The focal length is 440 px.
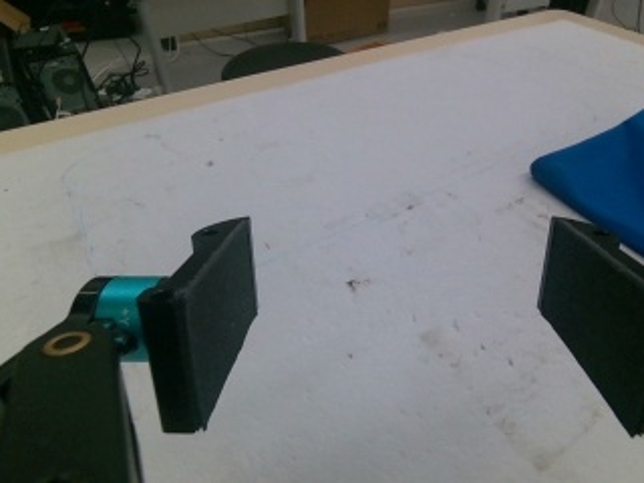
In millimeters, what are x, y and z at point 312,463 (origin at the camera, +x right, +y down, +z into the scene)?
(-3, 87, 171)

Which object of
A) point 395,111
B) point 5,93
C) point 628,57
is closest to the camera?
point 395,111

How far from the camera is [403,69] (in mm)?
449

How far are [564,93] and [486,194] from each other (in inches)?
7.92

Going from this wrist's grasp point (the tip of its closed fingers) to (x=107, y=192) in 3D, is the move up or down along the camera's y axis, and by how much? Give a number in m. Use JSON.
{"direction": "up", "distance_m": 0.035}

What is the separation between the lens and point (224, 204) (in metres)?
0.293

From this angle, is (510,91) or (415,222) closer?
(415,222)

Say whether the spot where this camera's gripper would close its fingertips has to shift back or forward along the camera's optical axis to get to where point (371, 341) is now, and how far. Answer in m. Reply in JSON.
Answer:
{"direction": "forward", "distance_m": 0.100}

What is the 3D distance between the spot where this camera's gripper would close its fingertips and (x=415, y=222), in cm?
16.7

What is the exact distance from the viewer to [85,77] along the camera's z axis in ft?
4.911

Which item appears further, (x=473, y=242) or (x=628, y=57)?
(x=628, y=57)

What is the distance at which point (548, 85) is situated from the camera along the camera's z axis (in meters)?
0.418

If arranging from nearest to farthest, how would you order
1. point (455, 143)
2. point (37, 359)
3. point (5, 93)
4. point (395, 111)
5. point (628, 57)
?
1. point (37, 359)
2. point (455, 143)
3. point (395, 111)
4. point (628, 57)
5. point (5, 93)

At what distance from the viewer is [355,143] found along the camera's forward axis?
1.124ft

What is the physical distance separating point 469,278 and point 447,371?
6.1 cm

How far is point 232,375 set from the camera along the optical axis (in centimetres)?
20.1

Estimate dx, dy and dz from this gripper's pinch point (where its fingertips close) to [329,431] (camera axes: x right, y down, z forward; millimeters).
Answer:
(-17, 76, 69)

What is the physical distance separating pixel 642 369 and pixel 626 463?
13.2 centimetres

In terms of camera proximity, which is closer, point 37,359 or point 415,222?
point 37,359

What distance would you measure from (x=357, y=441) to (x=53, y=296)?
0.175 meters

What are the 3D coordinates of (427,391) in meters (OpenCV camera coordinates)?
(0.047, 0.066, 0.190)

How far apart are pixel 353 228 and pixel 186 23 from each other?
165.9 centimetres

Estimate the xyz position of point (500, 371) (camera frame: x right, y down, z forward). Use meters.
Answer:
(0.082, 0.060, 0.194)

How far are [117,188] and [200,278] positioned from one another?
26.3 centimetres

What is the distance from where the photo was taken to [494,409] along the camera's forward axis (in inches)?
7.16

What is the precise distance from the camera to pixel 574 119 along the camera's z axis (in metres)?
0.366

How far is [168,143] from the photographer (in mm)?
352
